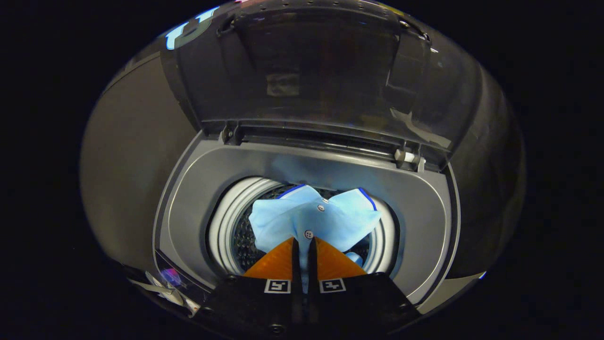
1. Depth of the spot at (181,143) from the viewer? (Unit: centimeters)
18.1 centimeters.
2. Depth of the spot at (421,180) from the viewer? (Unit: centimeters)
14.1 centimeters.
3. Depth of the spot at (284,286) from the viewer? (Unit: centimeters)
6.2 centimeters.
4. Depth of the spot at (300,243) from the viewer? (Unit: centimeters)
13.2 centimeters.
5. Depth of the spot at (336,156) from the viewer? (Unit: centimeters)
16.8 centimeters.
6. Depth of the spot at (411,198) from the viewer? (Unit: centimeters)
16.3 centimeters.
